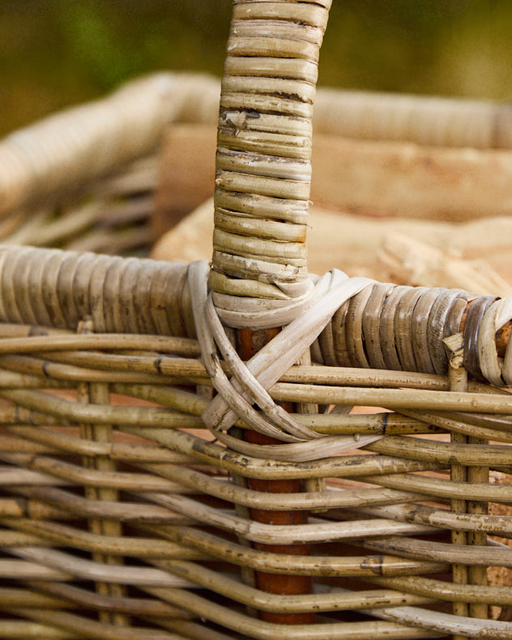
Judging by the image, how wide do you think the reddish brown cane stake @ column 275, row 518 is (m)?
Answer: The reddish brown cane stake @ column 275, row 518: about 0.019 meters.
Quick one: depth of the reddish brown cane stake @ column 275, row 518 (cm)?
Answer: The depth is 36.4 centimeters.
